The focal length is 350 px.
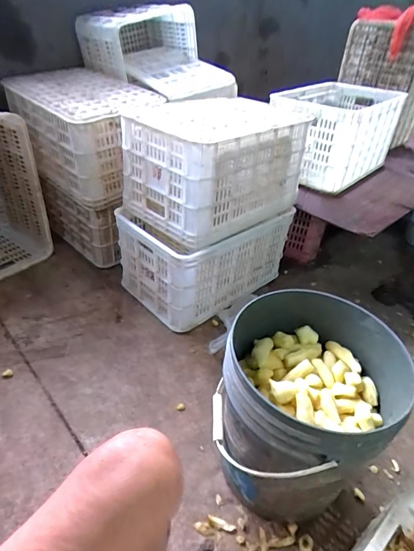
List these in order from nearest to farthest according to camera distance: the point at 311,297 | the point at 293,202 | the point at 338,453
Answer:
the point at 338,453, the point at 311,297, the point at 293,202

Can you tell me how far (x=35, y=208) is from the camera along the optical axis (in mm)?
1286

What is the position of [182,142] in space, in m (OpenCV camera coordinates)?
(-0.059, -0.321, 0.853)

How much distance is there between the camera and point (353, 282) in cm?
135.7

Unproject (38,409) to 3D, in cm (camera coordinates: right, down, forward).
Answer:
(-40.6, 32.5, 85.2)

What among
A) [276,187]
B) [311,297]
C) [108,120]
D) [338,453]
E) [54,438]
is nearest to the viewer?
[338,453]

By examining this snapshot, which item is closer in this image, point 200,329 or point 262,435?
point 262,435

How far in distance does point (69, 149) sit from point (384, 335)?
39.07 inches

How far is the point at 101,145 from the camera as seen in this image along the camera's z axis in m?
1.087

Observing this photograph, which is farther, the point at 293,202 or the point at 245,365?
the point at 293,202

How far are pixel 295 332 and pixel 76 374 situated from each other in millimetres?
600

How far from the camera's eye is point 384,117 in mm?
1332

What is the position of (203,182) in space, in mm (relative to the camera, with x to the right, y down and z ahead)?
(-8, -230, 870)

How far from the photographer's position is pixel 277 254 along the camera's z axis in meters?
1.286

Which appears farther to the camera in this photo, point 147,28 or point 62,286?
point 147,28

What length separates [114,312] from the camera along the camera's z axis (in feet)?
3.796

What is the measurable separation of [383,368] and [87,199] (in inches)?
38.46

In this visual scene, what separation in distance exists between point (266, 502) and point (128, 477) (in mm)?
483

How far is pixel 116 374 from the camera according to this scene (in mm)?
967

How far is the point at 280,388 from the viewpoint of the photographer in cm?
62.9

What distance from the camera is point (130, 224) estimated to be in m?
1.064

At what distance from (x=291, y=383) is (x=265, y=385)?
0.156 ft

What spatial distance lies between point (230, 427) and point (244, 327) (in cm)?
18.7
